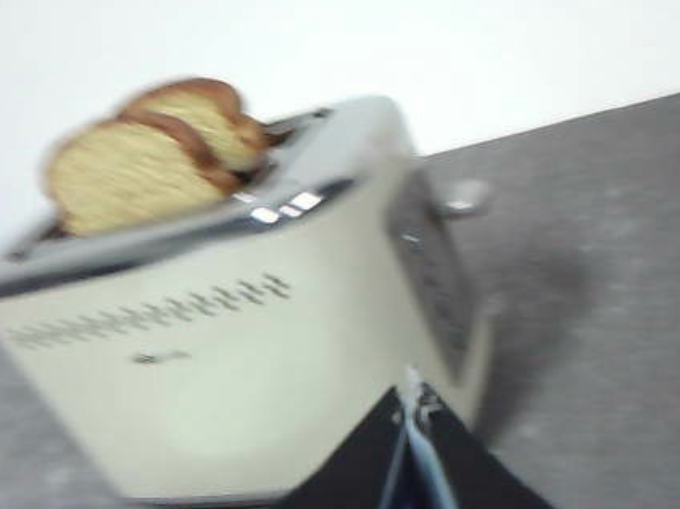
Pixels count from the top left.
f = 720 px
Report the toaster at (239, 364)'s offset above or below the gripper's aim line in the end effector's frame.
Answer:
10.1cm down
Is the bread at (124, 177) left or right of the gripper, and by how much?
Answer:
14.1cm to the left
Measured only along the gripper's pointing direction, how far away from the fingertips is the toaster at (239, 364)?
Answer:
About 19.5cm
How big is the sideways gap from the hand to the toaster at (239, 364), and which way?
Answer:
8.3cm to the left
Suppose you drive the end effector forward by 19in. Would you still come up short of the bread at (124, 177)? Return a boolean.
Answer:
False
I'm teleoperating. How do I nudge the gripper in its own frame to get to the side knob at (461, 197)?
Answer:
2.8cm to the right; 3.6cm down; 26.3cm forward
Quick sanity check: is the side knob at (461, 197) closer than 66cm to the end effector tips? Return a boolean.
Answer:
True
